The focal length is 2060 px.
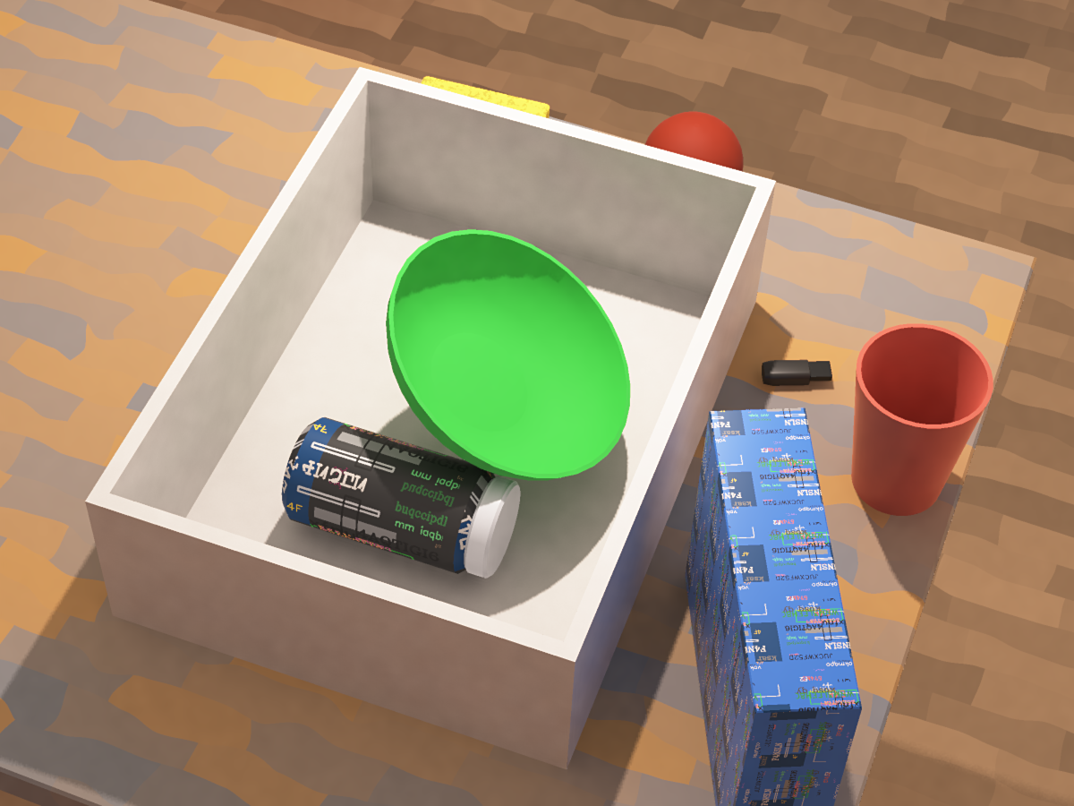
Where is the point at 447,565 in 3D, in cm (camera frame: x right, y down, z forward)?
(-5.6, 10.0, 127.5)

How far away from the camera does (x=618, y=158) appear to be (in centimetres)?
139.2

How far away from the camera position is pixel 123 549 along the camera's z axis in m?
1.217

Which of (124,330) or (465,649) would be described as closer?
(465,649)

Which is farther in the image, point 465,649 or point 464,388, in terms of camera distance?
point 464,388

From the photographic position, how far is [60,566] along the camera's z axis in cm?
130.6

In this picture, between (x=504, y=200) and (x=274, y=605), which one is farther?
(x=504, y=200)

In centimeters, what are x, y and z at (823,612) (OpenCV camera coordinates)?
(15.3, 11.1, 109.8)

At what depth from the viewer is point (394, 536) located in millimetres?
1273

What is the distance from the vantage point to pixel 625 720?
4.090 ft

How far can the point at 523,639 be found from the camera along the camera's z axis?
3.738 ft

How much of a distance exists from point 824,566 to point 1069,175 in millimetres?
1657

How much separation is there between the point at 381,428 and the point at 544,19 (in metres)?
1.527

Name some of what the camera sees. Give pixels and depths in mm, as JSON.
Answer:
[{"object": "bowl", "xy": [507, 356], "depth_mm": 1358}, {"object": "cup", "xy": [918, 392], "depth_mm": 1346}]

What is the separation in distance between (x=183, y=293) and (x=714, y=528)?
0.470 m

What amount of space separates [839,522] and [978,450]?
1056mm

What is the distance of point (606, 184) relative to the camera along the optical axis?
1.414 m

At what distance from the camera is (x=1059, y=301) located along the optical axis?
2.503 metres
